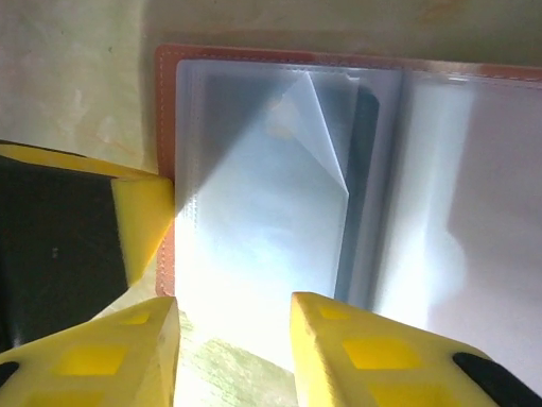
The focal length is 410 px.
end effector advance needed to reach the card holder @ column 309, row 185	3.4 centimeters.
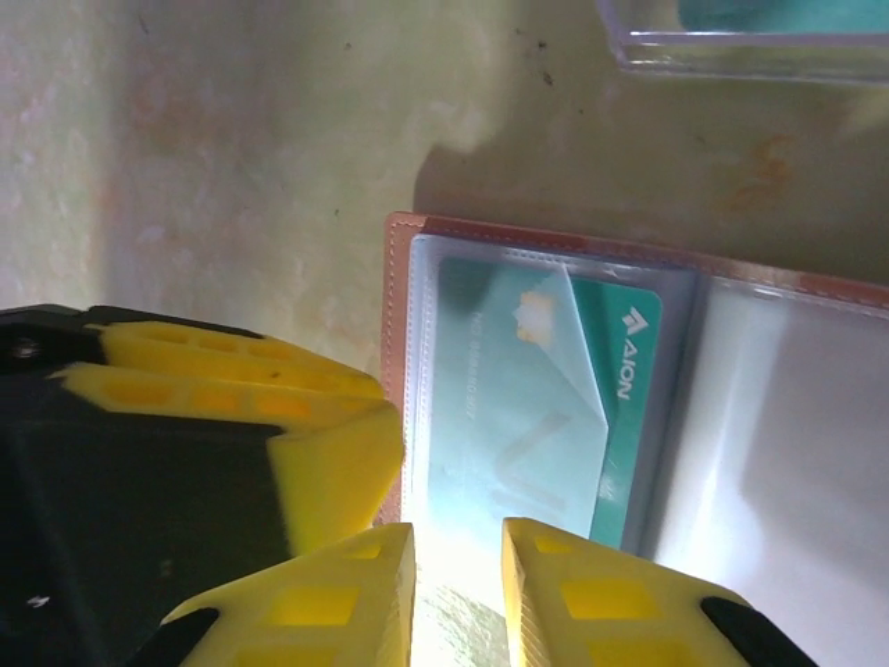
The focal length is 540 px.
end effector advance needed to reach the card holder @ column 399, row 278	8.4 centimeters.
